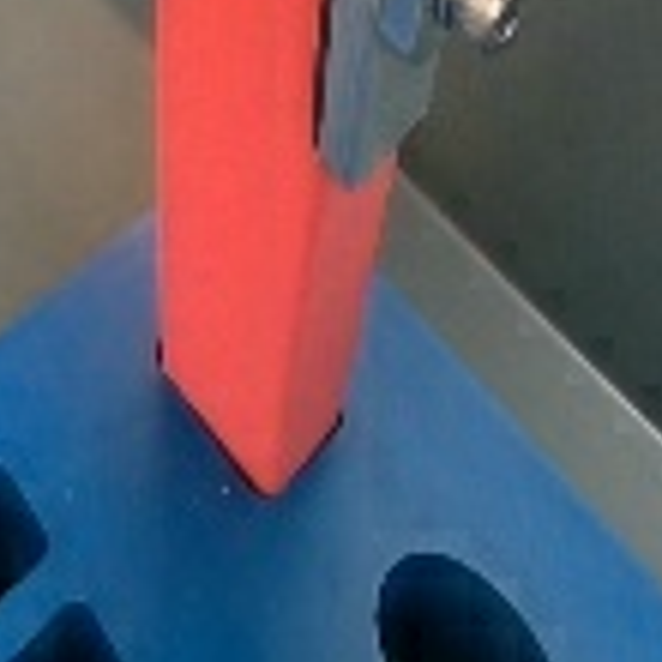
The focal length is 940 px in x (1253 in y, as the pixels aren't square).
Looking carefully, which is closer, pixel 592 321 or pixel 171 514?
pixel 171 514

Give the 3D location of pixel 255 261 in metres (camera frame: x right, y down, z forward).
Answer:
(-0.014, -0.010, 0.177)

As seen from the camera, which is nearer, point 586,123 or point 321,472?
point 321,472

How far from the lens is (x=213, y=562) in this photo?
21.5cm

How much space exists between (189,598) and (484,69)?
168mm

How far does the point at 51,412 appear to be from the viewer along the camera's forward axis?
22.5cm

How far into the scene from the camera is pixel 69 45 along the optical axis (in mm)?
349

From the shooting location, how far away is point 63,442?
22.2cm

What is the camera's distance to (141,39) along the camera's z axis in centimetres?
35.6

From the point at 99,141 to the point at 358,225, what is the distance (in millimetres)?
183

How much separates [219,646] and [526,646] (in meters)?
0.069

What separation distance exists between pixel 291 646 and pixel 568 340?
146mm

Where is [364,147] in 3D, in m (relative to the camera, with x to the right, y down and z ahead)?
(0.005, -0.020, 0.134)

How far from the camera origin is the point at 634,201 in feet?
0.956

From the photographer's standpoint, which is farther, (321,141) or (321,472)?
(321,472)

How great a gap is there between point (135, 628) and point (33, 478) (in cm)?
3.7

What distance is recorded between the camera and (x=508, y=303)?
0.321 metres

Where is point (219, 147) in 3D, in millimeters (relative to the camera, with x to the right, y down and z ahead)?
(-20, -25, 166)

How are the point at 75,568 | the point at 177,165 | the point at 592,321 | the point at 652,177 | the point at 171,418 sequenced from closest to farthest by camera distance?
the point at 177,165 < the point at 75,568 < the point at 171,418 < the point at 652,177 < the point at 592,321

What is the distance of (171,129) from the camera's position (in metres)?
0.174

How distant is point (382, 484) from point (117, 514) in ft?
0.205

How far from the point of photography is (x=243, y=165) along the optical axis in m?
0.163

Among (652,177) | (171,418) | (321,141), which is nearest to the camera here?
(321,141)
